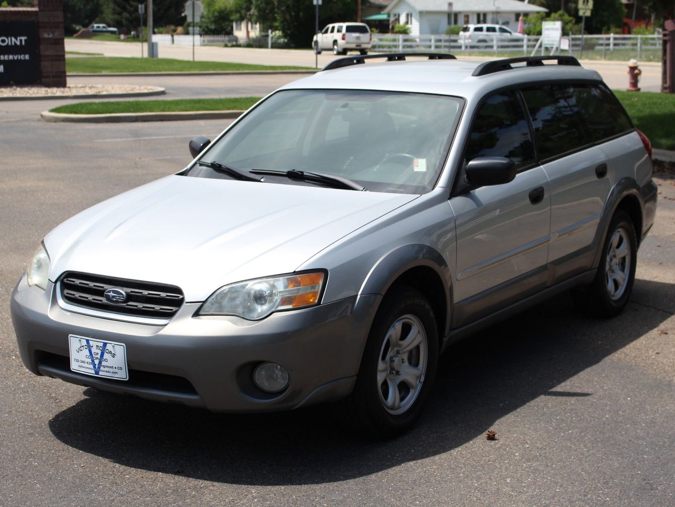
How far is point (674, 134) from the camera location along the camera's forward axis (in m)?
15.0

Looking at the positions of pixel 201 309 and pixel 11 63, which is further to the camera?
pixel 11 63

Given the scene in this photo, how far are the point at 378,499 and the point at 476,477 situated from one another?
1.64 ft

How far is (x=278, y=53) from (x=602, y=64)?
2366cm

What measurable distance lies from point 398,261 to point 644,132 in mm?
12138

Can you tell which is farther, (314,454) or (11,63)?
(11,63)

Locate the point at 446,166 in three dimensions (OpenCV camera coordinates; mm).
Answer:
(587, -469, 5020)

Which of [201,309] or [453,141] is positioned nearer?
[201,309]

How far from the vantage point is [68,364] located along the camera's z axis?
434 cm

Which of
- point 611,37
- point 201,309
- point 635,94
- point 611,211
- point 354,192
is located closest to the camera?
point 201,309

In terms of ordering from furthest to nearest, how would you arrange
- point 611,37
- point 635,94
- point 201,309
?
point 611,37 > point 635,94 > point 201,309

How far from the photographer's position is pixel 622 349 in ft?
19.7

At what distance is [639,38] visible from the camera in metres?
44.7

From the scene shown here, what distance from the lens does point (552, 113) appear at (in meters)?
6.02

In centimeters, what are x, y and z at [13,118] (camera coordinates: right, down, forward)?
(-658, -275, 1916)

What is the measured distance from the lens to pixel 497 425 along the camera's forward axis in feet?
15.6

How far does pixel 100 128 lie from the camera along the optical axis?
17.8 m

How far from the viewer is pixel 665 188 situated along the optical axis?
12144 millimetres

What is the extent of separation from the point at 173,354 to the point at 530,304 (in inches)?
100

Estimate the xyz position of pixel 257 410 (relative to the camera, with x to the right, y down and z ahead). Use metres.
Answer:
(-0.35, 0.69, 4.11)

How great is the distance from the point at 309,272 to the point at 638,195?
351 cm

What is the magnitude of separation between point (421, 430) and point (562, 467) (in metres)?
0.75

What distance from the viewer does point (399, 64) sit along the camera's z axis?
20.4ft
